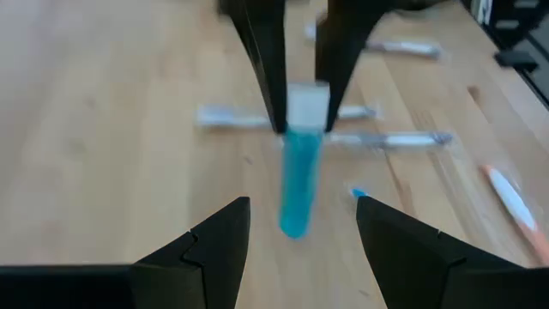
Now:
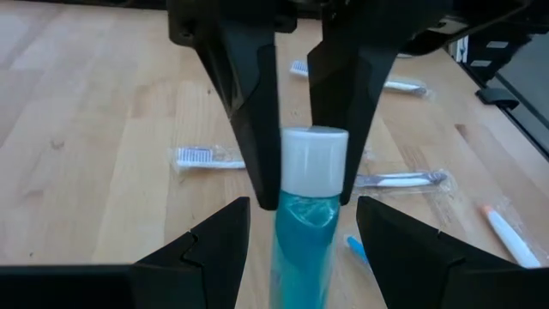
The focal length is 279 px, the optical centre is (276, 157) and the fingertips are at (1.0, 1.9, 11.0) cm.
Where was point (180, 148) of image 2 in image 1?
[202, 108]
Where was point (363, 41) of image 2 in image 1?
[355, 11]
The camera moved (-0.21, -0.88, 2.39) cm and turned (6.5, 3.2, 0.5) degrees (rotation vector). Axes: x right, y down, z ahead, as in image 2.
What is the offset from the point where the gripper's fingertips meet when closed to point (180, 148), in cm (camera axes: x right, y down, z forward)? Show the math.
Same point in image 1: (202, 108)
Lens distortion: small
Corrected for the turn = (202, 108) rotated by (-6.5, -3.2, -0.5) degrees = (186, 140)
Shift in y = 140 - 148 = -8 px, too small to triangulate
Depth by eye ≈ 25.5 cm
Right of the camera = (x - centre x) * depth / focal length = (180 - 276) * 25.5 / 279 = -8.8 cm
Down from the camera = (y - centre y) * depth / focal length = (148 - 157) * 25.5 / 279 = -0.8 cm
Offset = (right, down, depth) - fingertips = (-8.8, -0.8, 25.5) - (1.0, 1.9, 11.0) = (-9.8, -2.7, 14.5) cm
If I closed now, would that point be between the fingertips? no
